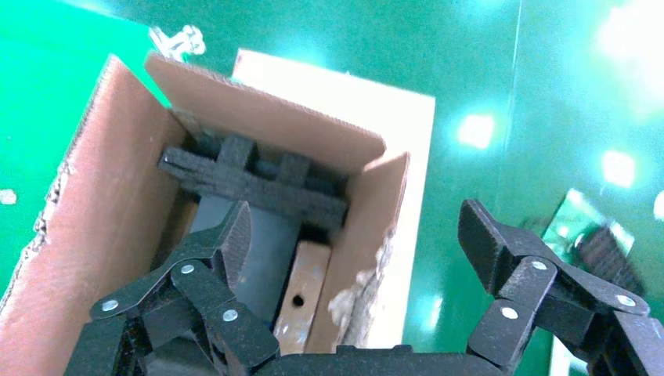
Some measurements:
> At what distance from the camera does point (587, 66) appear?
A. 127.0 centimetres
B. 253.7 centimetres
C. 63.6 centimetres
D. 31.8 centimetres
C
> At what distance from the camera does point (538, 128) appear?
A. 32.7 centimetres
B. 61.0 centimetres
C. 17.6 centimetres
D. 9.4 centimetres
B
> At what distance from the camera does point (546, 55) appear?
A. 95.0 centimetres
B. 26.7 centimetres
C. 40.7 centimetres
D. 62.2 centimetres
D
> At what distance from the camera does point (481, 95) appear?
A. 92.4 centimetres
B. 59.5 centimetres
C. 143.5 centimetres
B
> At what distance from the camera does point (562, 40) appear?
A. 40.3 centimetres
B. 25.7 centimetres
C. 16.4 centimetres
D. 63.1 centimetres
D
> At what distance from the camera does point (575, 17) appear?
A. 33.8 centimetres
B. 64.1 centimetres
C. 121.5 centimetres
B
